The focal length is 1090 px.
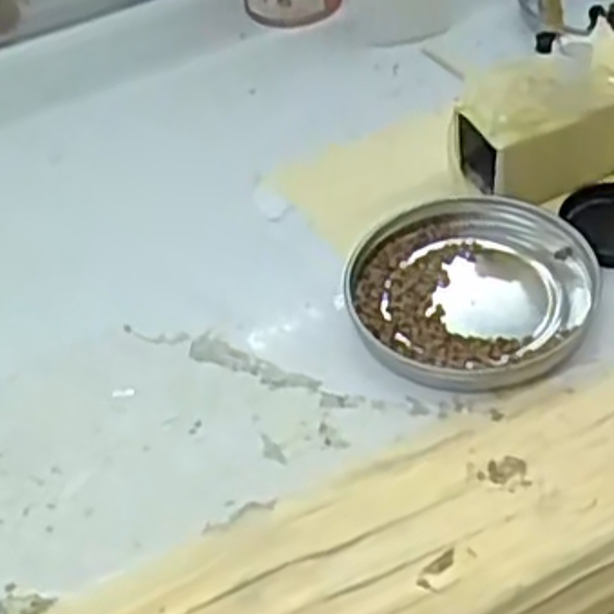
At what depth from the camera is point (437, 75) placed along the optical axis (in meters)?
0.444

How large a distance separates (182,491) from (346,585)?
6.1cm

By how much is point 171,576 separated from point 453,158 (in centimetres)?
18.5

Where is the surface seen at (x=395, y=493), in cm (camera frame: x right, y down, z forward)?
(2.5, 5.2, 29.9)

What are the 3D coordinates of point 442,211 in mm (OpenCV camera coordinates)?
(47, -33, 372)

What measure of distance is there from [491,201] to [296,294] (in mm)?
74

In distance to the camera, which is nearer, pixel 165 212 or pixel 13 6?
pixel 165 212

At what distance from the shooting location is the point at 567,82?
36.3 cm

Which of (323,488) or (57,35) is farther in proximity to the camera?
(57,35)

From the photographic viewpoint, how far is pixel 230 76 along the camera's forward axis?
45.9 centimetres

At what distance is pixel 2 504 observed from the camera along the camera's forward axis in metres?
0.316

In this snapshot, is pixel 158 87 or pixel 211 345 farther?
pixel 158 87

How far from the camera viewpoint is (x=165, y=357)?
1.148ft

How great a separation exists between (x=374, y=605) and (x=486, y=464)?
2.20 inches

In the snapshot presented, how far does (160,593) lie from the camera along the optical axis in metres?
0.281

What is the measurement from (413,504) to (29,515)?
4.29 inches

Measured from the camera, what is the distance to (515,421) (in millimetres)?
314

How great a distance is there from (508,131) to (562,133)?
0.064 feet

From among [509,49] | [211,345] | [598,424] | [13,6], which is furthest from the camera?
[13,6]

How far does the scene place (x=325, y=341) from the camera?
34.3cm

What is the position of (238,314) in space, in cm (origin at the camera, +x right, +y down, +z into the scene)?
(-2.2, 0.2, 35.7)

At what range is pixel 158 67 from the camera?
0.466m

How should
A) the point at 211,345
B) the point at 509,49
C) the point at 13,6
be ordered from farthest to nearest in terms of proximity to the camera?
the point at 13,6 → the point at 509,49 → the point at 211,345
